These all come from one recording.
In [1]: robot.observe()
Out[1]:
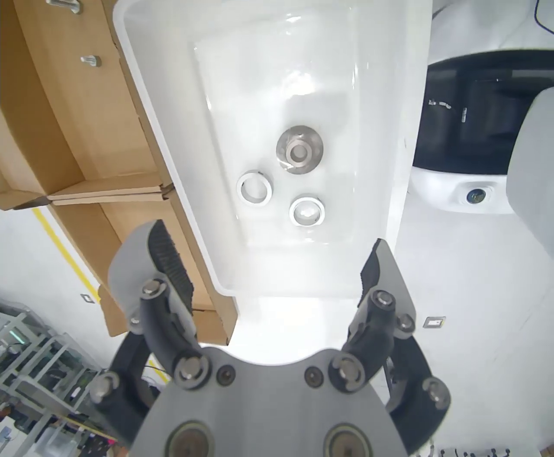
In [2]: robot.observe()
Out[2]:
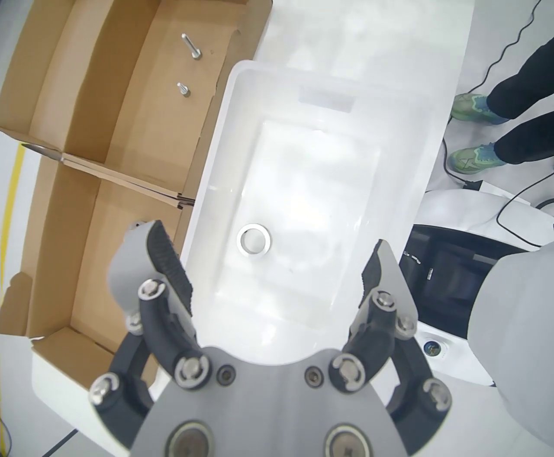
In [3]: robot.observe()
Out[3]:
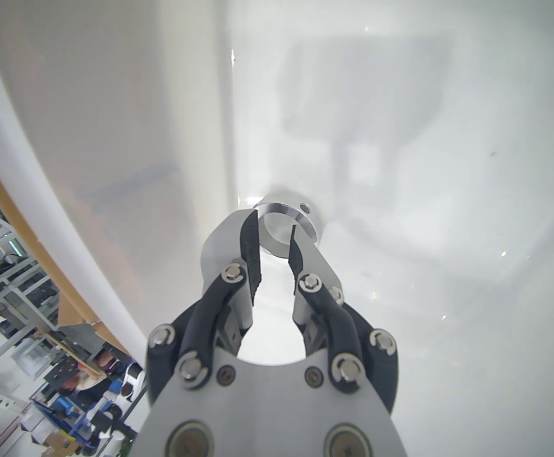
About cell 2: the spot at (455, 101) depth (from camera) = 81.2 cm.
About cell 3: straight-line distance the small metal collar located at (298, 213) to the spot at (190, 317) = 7.7 cm.
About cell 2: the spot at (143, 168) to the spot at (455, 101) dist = 119.1 cm.
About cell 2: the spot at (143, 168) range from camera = 33.4 cm.
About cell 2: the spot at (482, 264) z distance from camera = 60.3 cm.
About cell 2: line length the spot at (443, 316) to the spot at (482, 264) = 20.1 cm.
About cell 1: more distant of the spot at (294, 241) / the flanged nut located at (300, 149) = The spot at (294, 241).
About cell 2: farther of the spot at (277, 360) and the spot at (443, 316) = The spot at (443, 316).
